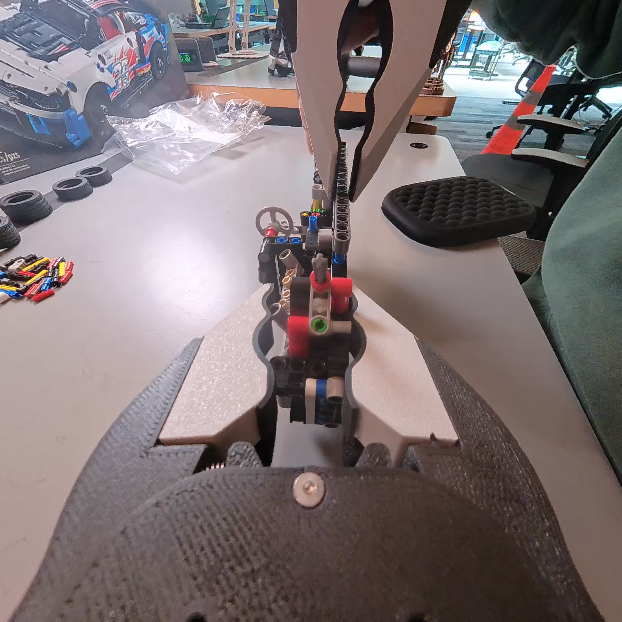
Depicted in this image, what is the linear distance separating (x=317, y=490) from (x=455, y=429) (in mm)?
38

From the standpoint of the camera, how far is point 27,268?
262 mm

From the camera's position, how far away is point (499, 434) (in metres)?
0.064

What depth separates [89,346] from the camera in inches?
8.17

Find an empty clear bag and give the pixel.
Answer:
[189, 131]

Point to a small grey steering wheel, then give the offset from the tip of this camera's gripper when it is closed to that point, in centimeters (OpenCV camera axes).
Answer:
(274, 218), offset (-2.4, -4.5, 1.7)

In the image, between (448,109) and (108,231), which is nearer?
(108,231)

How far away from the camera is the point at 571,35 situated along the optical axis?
217mm

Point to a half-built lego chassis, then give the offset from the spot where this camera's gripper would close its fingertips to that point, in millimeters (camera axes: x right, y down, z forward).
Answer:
[313,323], offset (1, 19, -56)

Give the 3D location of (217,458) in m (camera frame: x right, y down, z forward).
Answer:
(-0.023, 0.036, 0.064)

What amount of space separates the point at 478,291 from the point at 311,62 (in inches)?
9.05

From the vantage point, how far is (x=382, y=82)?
11.9 cm

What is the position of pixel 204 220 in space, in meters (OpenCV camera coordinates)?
(-0.136, -0.116, 0.333)

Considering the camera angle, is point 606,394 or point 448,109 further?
point 448,109

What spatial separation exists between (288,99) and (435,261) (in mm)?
523

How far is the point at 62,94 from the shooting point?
0.407 m

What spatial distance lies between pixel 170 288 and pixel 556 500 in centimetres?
31.8

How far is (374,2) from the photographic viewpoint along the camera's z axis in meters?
0.138

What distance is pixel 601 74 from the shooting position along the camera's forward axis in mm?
238

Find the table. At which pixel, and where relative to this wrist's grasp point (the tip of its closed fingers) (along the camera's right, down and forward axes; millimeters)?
[168,337], offset (-117, 36, 62)

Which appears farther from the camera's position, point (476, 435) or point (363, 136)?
point (363, 136)
